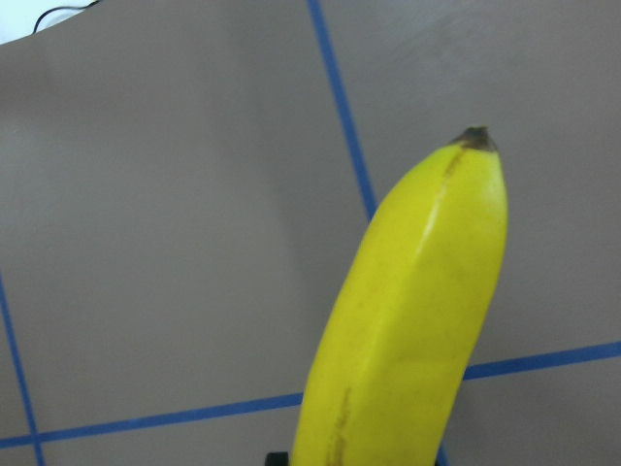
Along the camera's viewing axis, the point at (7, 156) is 18.3 inches out.
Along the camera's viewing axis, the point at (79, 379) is 17.3 inches out.
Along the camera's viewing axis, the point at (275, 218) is 14.8 inches out.
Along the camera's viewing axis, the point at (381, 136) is 13.8 inches out.
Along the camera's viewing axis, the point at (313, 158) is 14.4 inches out.
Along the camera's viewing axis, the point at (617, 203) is 11.9 inches out.
